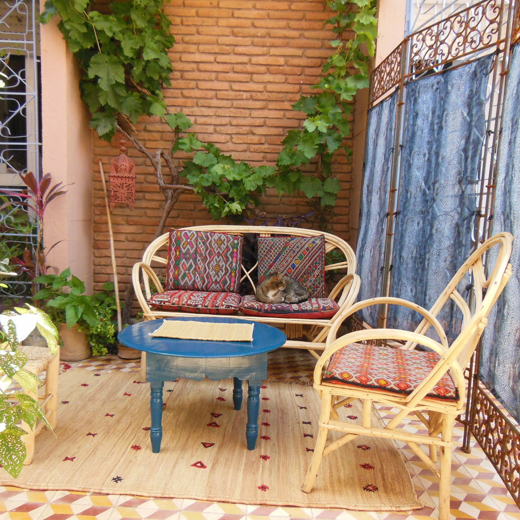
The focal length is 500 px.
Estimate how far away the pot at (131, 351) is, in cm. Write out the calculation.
Endpoints: (117, 348), (141, 356)
True span: about 16.4 cm
Apparent span = sqrt((141 - 117)^2 + (356 - 348)^2) = 25 px
Depth = focal length * true span / apparent span = 500 * 16.4 / 25 = 328.0 cm
